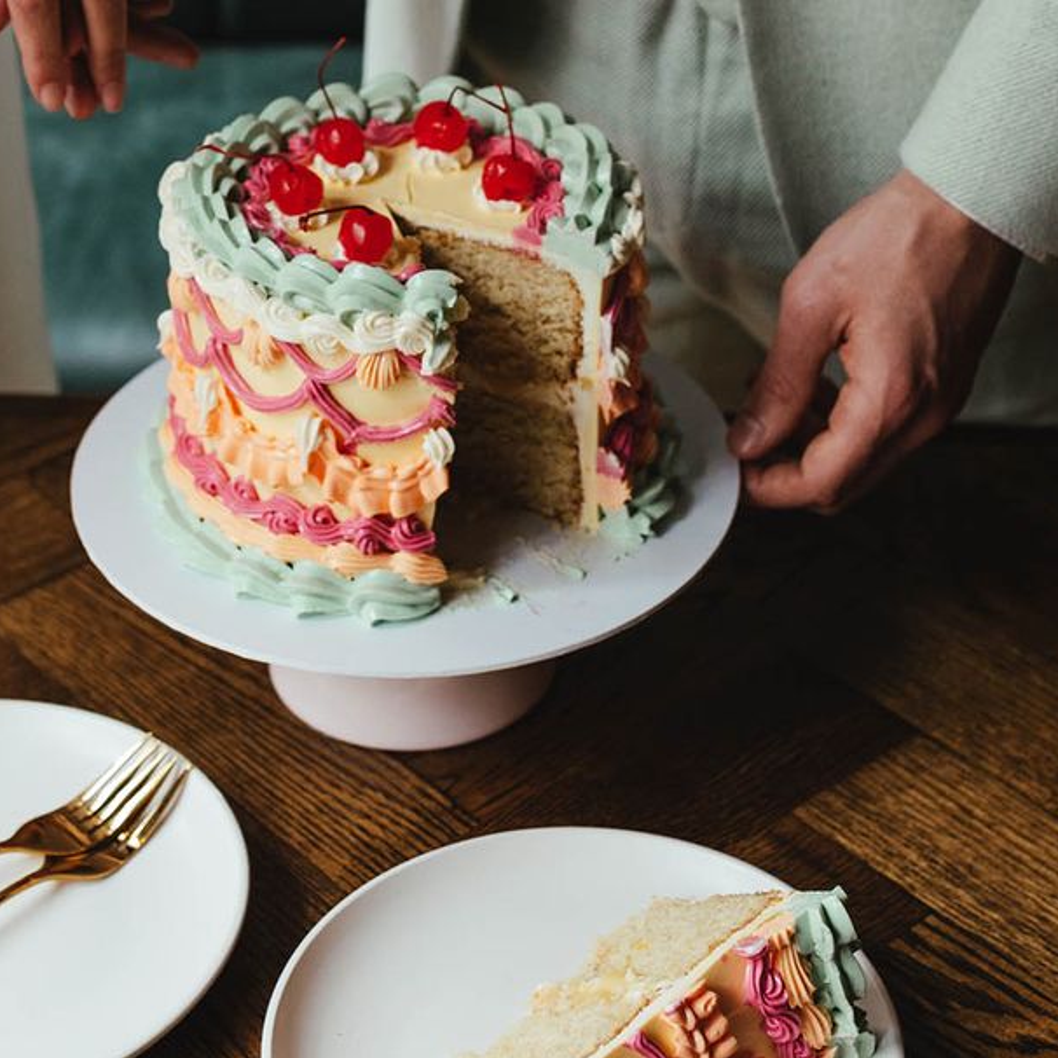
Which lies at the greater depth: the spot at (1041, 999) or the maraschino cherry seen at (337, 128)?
maraschino cherry seen at (337, 128)
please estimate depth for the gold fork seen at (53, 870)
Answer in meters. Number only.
0.846
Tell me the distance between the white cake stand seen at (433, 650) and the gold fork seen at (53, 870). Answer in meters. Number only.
0.150
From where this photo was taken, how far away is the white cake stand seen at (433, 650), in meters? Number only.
0.874
